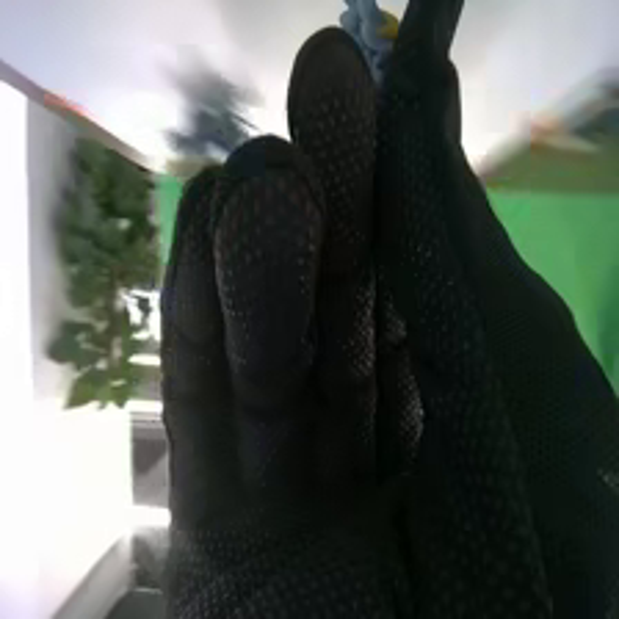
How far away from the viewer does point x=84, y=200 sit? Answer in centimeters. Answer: 238.3
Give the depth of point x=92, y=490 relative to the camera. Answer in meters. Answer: 2.745
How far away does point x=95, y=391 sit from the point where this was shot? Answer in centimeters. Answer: 262.5
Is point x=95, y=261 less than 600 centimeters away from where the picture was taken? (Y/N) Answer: Y
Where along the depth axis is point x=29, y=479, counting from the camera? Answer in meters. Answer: 2.348
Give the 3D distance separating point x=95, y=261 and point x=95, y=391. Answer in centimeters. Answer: 63.1
